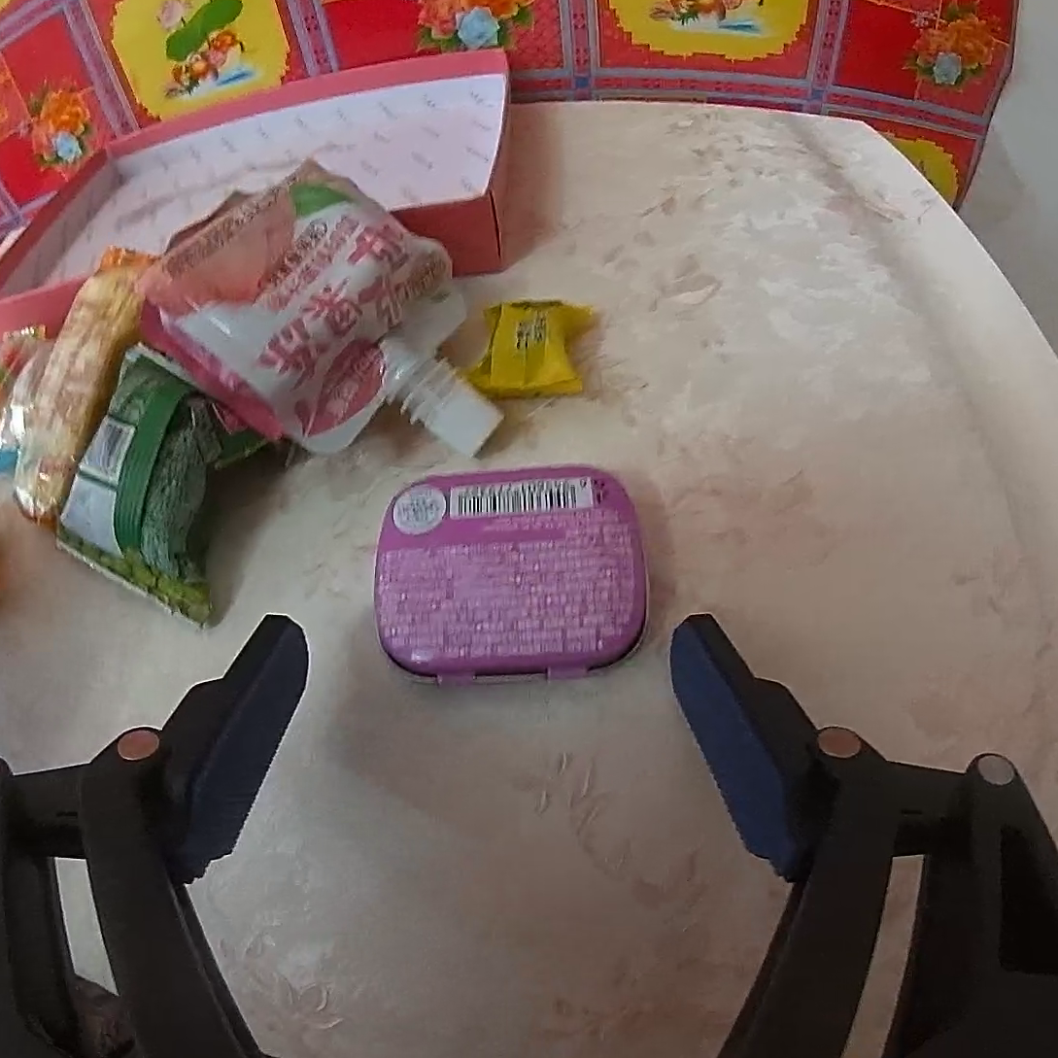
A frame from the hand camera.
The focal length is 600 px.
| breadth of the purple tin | 57 mm |
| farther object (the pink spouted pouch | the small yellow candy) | The small yellow candy |
